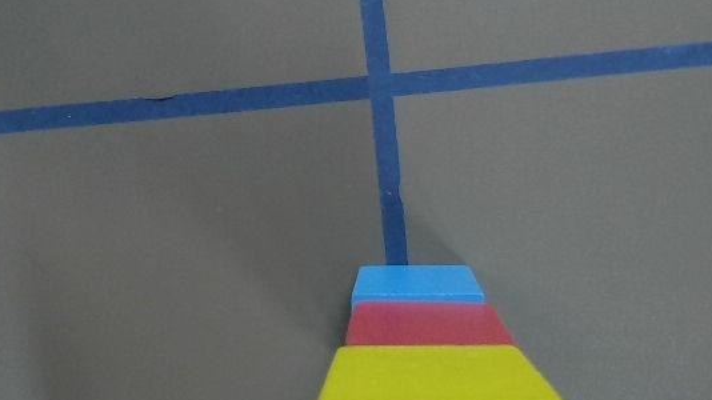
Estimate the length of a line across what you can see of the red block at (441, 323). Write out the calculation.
Real size ≈ 4.9 cm
Edge pixels: (350, 323), (503, 323)
Size in the image = 503 − 350 = 153 px
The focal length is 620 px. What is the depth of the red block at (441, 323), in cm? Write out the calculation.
Depth = focal length × real size ÷ size in the image = 620 × 4.9 ÷ 153 = 19.9 cm
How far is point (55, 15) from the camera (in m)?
0.270
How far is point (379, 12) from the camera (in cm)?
26.7
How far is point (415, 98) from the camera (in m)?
0.269
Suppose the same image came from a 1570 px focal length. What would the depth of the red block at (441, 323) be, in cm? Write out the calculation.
Depth = focal length × real size ÷ size in the image = 1570 × 4.9 ÷ 153 = 50.3 cm
